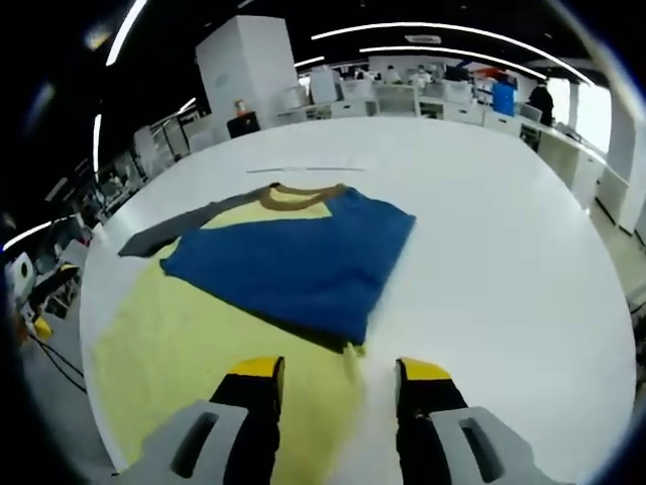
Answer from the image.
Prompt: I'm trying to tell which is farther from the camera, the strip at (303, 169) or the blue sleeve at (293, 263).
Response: The strip

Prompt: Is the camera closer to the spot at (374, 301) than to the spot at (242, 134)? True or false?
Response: True

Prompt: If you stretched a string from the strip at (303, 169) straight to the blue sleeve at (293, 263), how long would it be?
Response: 10.2 inches

